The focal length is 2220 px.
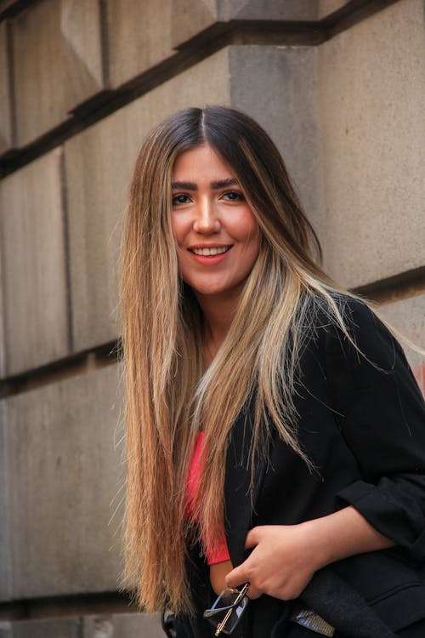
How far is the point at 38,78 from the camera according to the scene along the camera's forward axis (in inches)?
450

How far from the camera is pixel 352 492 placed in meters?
4.84

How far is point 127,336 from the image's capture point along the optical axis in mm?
5797

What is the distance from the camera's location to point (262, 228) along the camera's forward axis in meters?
5.48

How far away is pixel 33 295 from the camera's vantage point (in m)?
11.6

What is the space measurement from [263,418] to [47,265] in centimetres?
629

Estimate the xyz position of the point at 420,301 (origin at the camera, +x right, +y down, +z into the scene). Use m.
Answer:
(0.70, -0.06, 7.44)

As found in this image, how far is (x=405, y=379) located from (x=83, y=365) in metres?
5.89

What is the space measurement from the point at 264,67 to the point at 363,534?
4075 millimetres

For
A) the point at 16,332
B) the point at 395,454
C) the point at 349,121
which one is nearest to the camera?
the point at 395,454

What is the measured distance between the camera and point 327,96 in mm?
8568

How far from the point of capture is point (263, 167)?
18.1 ft

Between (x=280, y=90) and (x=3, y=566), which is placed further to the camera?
(x=3, y=566)

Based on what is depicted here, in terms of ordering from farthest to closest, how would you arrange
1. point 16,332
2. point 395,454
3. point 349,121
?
point 16,332 → point 349,121 → point 395,454

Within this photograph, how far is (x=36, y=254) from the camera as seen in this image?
453 inches

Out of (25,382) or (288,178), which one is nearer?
(288,178)

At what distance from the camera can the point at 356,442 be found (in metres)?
4.91

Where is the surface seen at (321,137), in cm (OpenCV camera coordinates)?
(43, -71, 863)

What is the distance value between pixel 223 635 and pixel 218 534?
0.37 meters

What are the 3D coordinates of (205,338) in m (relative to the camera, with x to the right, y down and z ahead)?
(-0.02, 0.05, 5.88)

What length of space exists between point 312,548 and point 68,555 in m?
6.11

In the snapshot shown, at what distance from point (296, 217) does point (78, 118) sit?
209 inches
